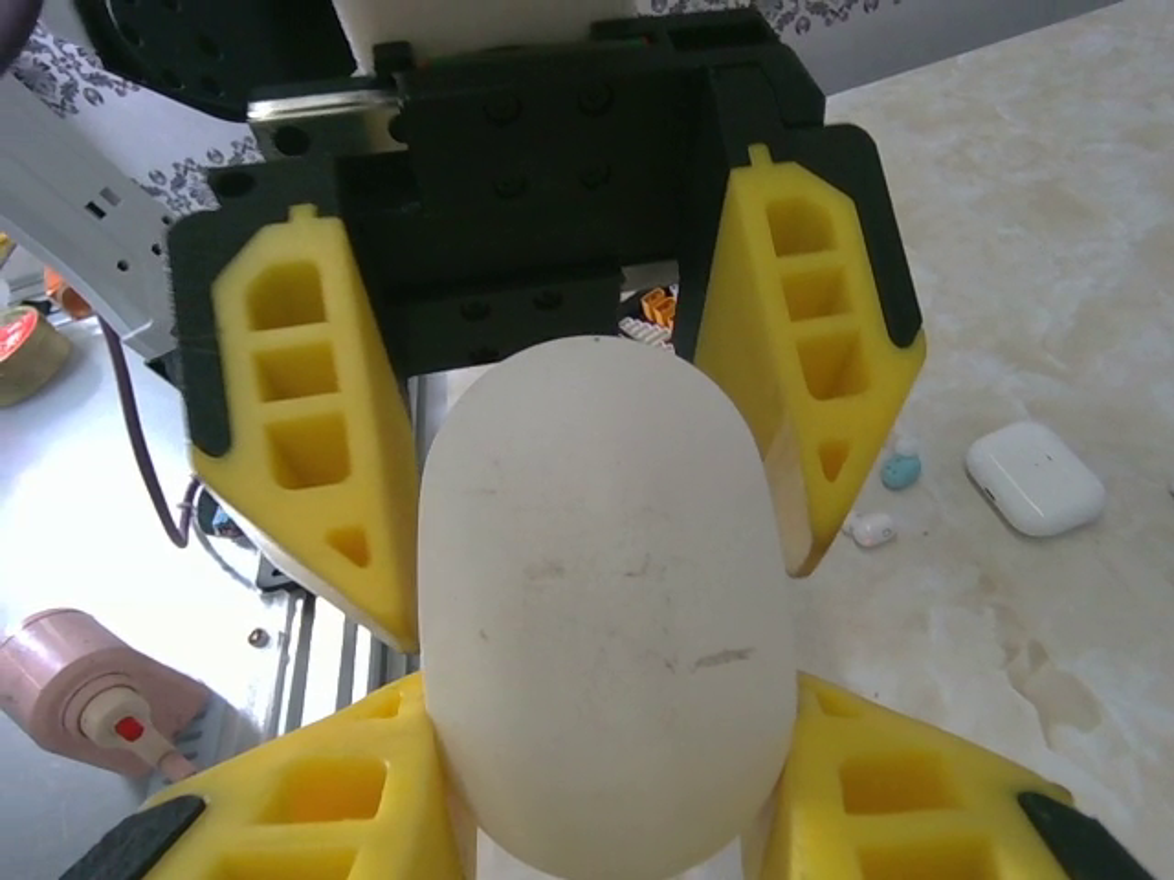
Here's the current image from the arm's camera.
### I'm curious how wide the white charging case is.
2.3 in

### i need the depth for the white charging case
13.7 in

